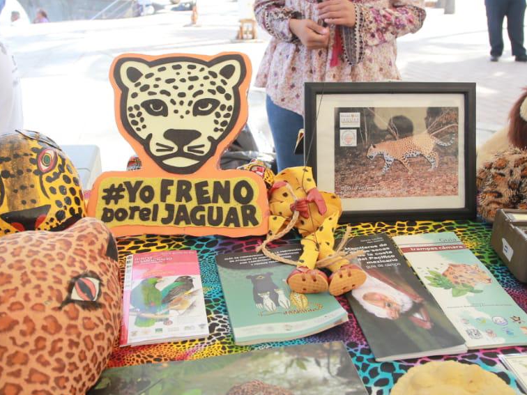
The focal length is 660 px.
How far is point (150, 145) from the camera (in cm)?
102.2
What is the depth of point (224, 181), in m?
1.025
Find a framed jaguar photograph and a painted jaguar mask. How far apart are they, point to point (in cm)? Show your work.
Framed jaguar photograph: pixel (394, 148), depth ≈ 108.1 cm
Painted jaguar mask: pixel (26, 327), depth ≈ 62.3 cm
Offset in the image plane ≈ 47.5 cm
Depth offset = 108.1 - 62.3 = 45.8 cm
Distance = √(offset in the image plane² + depth offset²) = √(47.5² + 45.8²) = 66.0 cm
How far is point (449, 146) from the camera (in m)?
1.087
